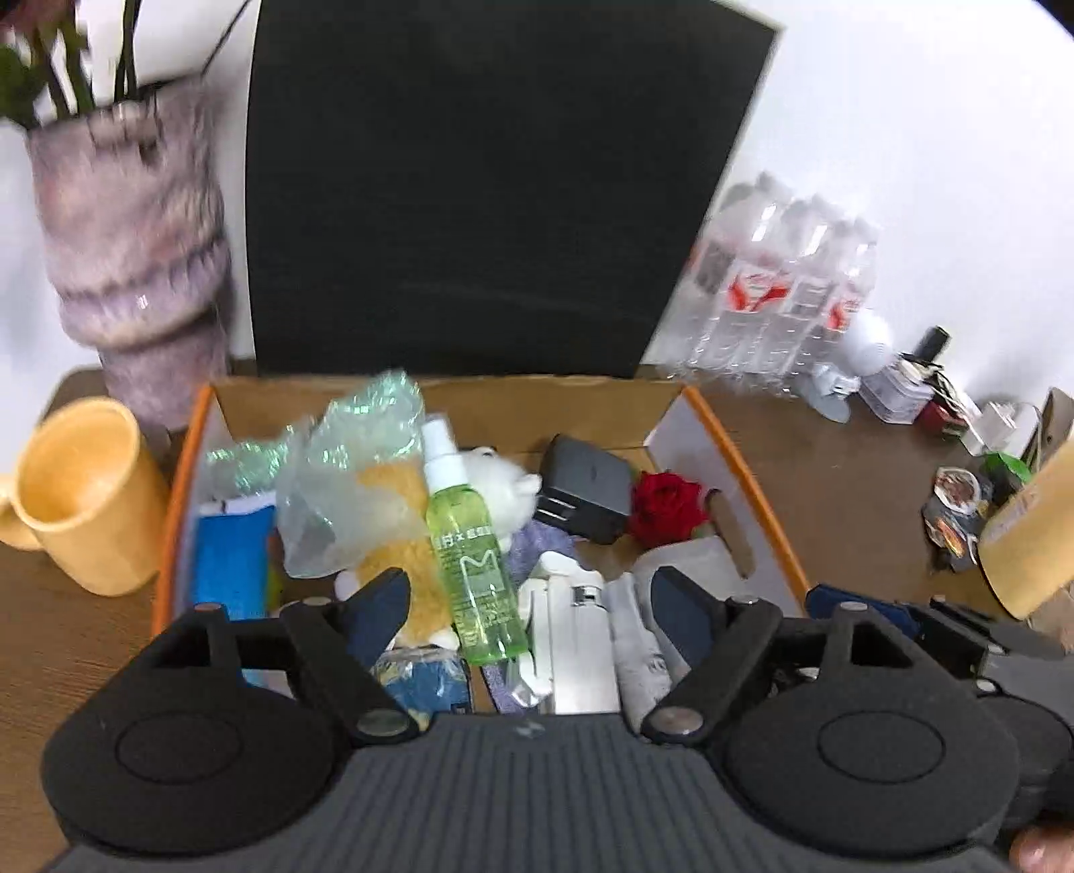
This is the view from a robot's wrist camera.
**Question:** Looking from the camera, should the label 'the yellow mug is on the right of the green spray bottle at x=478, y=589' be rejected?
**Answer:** Yes

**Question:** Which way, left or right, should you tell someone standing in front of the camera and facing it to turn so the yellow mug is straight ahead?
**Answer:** Right

